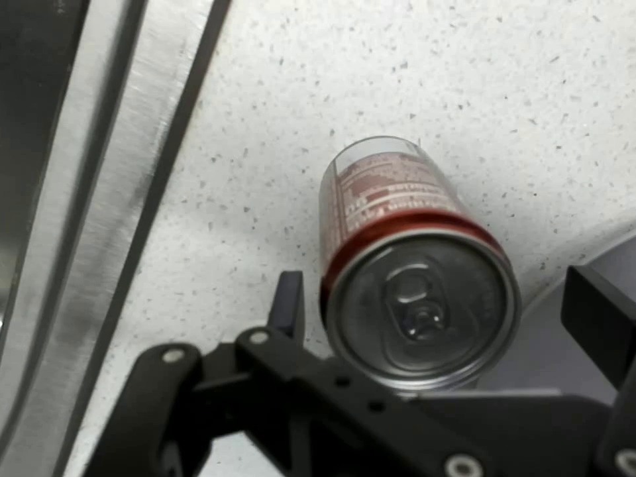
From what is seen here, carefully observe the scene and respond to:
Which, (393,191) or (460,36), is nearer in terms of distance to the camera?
(393,191)

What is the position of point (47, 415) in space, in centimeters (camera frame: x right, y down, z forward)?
(-15.0, 9.8, 27.9)

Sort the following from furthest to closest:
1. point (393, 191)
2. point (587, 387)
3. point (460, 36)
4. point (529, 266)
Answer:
point (587, 387)
point (529, 266)
point (460, 36)
point (393, 191)

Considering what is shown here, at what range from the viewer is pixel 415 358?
13.9 centimetres

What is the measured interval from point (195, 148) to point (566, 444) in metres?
0.185

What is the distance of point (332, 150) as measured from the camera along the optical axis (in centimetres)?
21.8

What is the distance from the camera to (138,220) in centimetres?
23.0

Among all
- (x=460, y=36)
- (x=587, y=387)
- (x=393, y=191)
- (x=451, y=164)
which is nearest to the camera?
(x=393, y=191)

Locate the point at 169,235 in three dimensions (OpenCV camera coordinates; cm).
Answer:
(-7.1, -0.2, 23.6)

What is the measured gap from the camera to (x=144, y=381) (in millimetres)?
100

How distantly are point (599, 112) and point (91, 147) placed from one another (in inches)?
8.91

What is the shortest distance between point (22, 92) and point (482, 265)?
336mm

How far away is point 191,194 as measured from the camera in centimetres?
22.7

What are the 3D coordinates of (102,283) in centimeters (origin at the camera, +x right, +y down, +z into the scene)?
(-10.5, 2.2, 24.3)

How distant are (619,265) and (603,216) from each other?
28 millimetres

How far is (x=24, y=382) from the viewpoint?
27.2 centimetres

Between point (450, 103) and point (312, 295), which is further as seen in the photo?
point (312, 295)

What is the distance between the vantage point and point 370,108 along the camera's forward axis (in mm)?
210

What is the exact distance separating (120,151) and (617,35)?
21.8cm

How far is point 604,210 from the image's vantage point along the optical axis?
23.0cm

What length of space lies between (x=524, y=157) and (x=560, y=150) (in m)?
0.017

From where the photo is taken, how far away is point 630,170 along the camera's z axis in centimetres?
22.1

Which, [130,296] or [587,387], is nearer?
[130,296]
